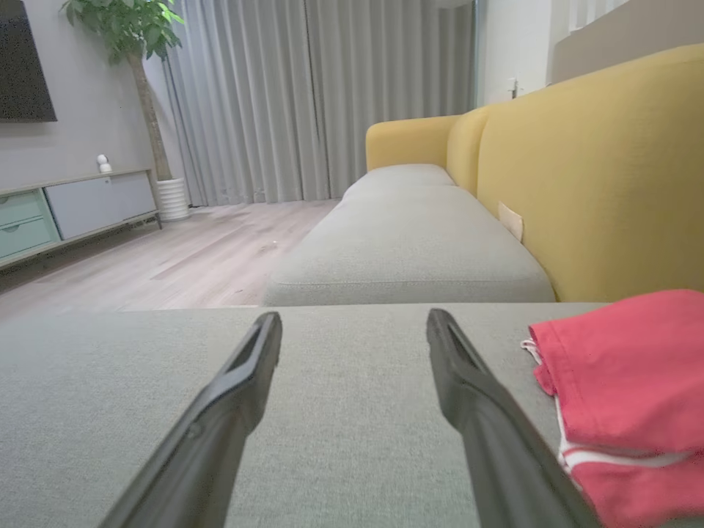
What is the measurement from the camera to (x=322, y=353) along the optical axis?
350 millimetres

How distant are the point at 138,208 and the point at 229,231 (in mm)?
750

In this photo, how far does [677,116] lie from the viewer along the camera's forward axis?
0.46 meters

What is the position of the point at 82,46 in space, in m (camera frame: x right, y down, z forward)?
(-1.986, -1.605, 2.682)

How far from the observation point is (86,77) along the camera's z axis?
2720mm

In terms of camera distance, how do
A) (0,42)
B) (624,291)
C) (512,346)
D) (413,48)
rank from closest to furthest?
(512,346) < (624,291) < (0,42) < (413,48)

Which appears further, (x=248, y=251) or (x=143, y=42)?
(x=143, y=42)

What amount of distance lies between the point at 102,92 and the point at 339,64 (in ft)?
6.59

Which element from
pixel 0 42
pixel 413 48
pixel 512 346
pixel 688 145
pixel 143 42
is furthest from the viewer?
pixel 413 48

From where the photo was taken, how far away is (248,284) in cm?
164.4

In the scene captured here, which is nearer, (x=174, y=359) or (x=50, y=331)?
(x=174, y=359)

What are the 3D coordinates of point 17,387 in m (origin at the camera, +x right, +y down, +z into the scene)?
(-0.339, 0.124, 0.342)

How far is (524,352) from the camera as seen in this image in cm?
33.3

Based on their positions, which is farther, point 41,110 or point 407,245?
point 41,110

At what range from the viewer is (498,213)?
1.14m

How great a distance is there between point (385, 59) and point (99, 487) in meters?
3.81

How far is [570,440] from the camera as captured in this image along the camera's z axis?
21.1 cm

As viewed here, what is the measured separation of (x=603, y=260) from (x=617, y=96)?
0.779 ft

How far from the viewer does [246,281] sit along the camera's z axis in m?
1.68

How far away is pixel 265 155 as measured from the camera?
3.85m

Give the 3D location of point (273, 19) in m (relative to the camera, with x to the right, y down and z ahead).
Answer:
(-0.723, -2.237, 3.436)

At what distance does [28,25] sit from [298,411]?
313.1 centimetres

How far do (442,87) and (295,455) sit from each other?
147.77 inches
